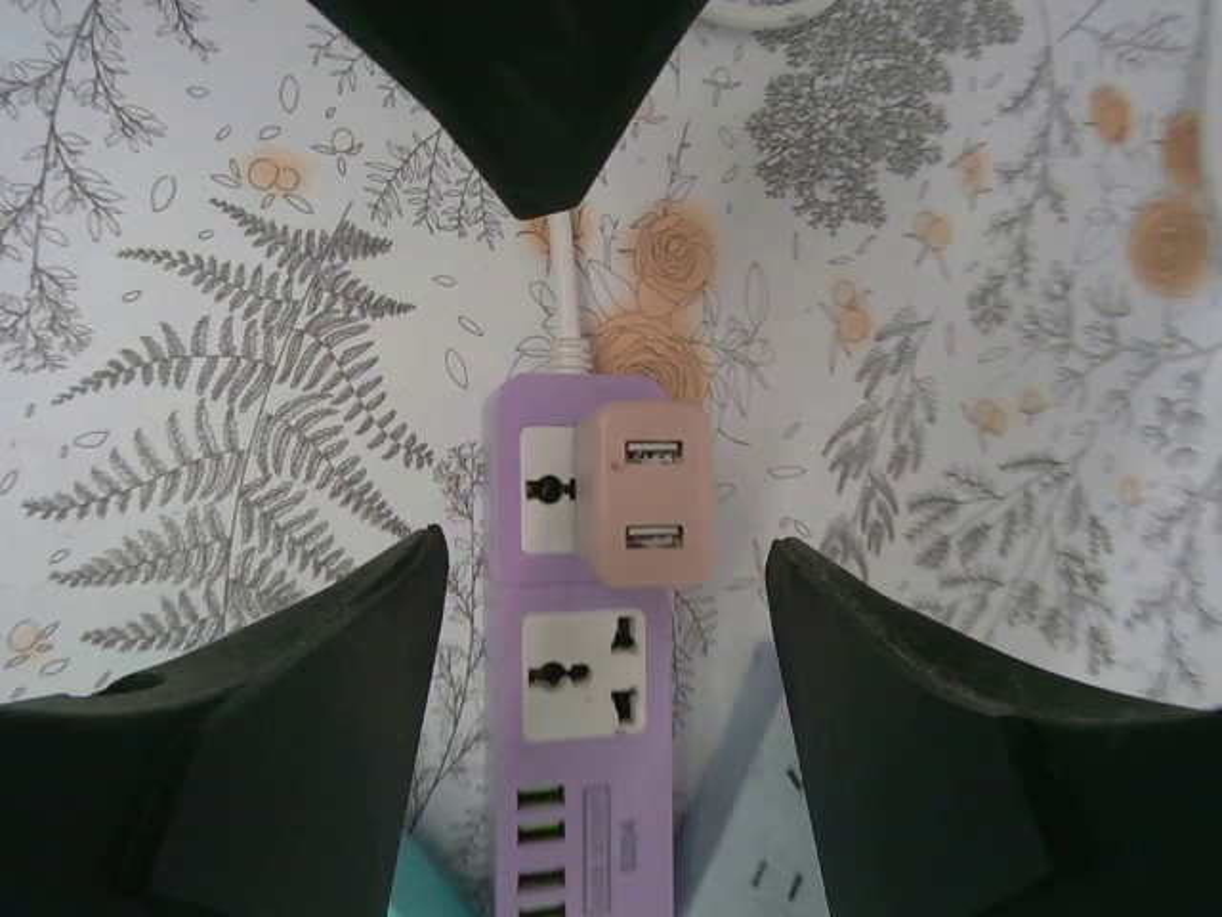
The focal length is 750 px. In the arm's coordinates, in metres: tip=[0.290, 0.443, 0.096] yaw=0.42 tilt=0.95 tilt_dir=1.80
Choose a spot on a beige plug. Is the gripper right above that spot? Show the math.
Beige plug: pixel (644, 499)
Going straight down, the gripper lands at: (595, 548)
Error right in the image ≈ 0.009 m
Error up in the image ≈ 0.011 m
Image right, in the arm's axes = (cos(yaw), sin(yaw)) = (cos(0.42), sin(0.42)) = (0.913, 0.408)
Image up, in the arm's axes = (-sin(yaw), cos(yaw)) = (-0.408, 0.913)
Move = error right × image right + error up × image up = 0.009 × (0.913, 0.408) + 0.011 × (-0.408, 0.913) = (0.004, 0.014) m
New position = tip + move = (0.290, 0.443) + (0.004, 0.014) = (0.294, 0.457) m
Distance to move = √(0.004² + 0.014²) = 0.015 m
Lined up (within 0.02 m)? 0.015 < 0.02, so yes
